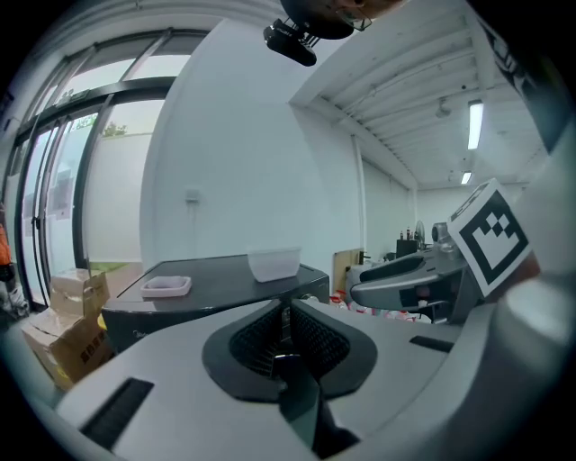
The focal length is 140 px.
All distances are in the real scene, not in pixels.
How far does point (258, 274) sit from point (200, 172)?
2.987ft

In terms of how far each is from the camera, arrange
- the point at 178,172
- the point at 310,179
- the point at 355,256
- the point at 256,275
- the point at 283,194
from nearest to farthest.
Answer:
the point at 256,275
the point at 178,172
the point at 283,194
the point at 310,179
the point at 355,256

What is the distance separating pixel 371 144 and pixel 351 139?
0.529 m

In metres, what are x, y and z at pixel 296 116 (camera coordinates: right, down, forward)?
(0.091, -1.251, 1.206)

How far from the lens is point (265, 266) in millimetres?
347

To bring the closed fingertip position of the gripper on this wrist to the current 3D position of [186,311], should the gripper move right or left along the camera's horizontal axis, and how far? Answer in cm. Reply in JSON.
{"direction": "left", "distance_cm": 19.9}

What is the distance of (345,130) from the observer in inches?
63.51

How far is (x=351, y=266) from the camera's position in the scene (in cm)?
153.7

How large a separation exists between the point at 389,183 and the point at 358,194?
1853mm

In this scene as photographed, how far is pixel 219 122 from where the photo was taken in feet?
2.801

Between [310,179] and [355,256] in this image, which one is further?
[355,256]

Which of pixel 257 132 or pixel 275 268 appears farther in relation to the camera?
pixel 257 132

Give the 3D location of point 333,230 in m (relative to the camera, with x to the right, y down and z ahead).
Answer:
(0.500, -0.024, 1.455)

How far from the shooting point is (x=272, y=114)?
3.518 feet

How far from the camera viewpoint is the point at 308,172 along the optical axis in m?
1.281

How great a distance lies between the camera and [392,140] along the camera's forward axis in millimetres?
1921

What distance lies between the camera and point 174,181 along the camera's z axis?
2.438ft

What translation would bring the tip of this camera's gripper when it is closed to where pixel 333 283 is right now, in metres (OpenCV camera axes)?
(0.510, 0.530, 1.346)

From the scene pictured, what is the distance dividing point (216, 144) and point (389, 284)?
123.2 centimetres

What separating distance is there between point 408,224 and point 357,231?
325.2 cm

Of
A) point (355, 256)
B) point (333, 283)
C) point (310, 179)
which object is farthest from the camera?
point (355, 256)

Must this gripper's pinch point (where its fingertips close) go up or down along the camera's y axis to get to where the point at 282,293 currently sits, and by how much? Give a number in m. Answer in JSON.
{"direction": "down", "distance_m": 0.088}

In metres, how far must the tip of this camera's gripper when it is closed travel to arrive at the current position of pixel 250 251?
0.243

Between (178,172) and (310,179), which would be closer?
(178,172)

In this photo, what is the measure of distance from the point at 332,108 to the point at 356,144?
2.115 ft

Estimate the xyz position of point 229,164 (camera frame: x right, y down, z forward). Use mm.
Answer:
(-443, -519, 928)

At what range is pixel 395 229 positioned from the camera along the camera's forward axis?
281.4cm
